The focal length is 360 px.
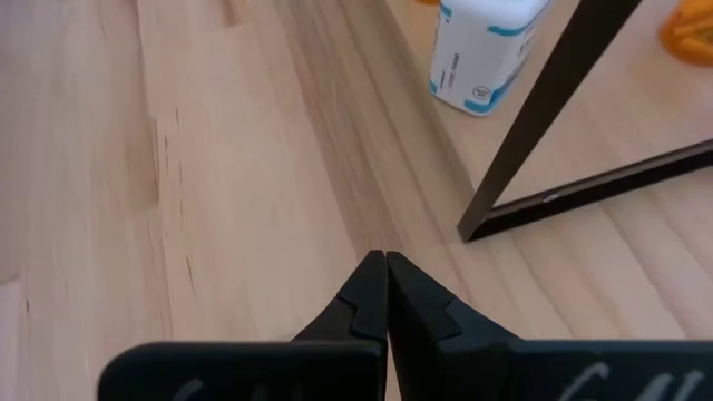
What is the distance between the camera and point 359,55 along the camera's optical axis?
0.268 metres

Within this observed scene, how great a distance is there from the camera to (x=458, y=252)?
206 millimetres

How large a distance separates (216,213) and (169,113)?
0.094 meters

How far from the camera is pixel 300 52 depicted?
0.275m

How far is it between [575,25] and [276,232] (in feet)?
0.602

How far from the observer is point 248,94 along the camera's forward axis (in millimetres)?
264

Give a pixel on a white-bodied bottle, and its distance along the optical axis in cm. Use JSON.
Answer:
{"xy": [480, 50], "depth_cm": 14.7}

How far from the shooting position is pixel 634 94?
7.14 inches

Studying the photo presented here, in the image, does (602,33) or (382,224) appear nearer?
(602,33)

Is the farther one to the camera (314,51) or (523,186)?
(314,51)

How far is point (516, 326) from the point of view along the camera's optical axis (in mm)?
189

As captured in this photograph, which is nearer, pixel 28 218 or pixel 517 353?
pixel 517 353

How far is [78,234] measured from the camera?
23.4cm

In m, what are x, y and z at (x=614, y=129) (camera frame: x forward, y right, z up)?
(0.175, 0.127, 0.036)

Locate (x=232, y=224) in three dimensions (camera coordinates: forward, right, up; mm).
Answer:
(226, -77, -13)

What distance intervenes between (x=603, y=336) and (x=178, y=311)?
0.758 ft

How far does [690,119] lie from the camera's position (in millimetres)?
173

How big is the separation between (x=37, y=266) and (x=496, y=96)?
11.43 inches
